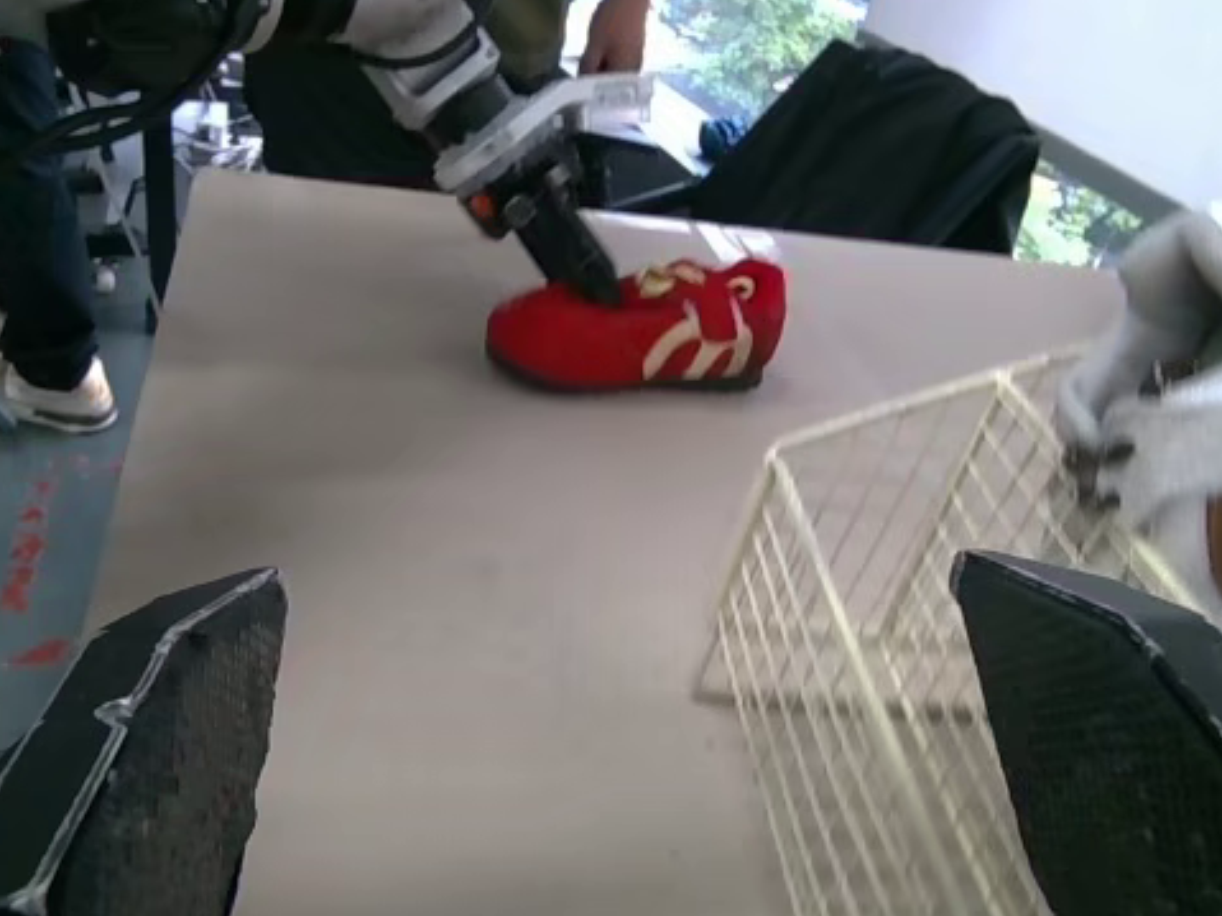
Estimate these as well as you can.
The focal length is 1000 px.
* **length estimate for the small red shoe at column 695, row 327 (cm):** 15
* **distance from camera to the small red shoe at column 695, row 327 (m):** 0.49
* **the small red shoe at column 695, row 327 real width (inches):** 2
